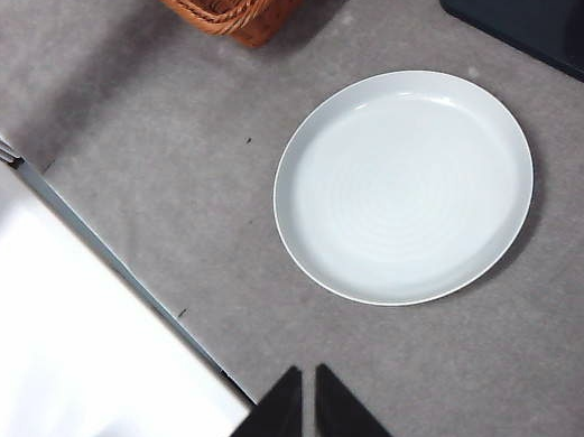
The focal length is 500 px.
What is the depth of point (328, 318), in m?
0.37
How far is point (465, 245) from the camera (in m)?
0.35
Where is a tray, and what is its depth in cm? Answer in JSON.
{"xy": [521, 27], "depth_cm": 38.6}
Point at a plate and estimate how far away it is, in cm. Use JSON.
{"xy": [320, 140], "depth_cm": 40.9}
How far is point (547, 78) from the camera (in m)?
0.37
